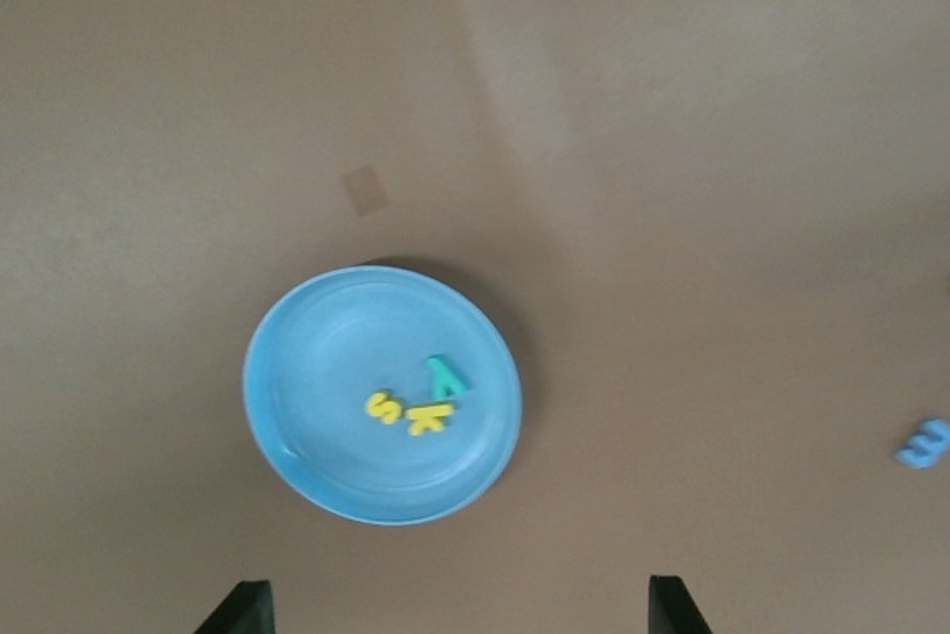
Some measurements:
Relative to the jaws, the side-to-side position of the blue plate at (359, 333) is 9 cm to the left.
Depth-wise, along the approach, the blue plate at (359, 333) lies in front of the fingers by 30 cm.
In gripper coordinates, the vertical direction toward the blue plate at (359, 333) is up.
